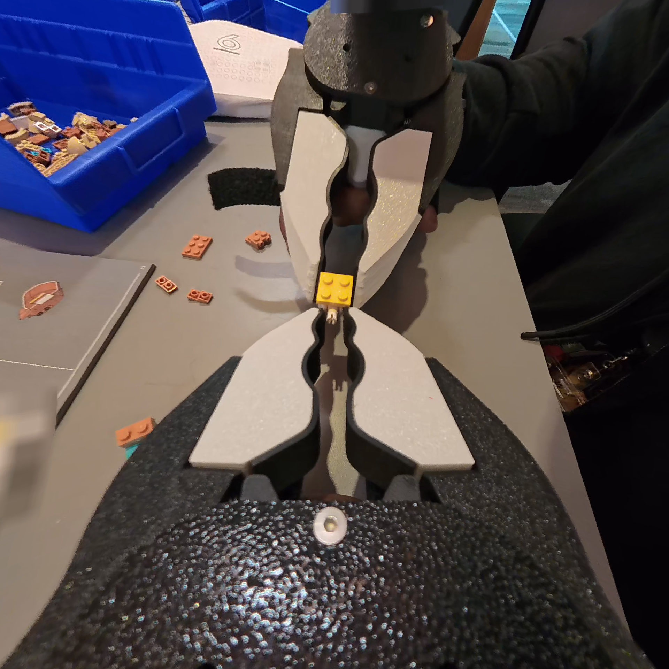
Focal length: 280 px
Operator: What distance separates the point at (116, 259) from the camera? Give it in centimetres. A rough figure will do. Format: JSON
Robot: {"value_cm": 23}
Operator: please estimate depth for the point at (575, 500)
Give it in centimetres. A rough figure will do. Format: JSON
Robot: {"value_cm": 15}
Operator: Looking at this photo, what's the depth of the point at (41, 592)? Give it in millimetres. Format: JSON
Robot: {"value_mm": 125}
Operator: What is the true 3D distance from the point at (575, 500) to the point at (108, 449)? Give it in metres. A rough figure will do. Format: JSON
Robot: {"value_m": 0.25}
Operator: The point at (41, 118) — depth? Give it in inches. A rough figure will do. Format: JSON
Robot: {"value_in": 13}
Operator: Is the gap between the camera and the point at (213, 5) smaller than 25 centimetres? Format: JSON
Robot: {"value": false}
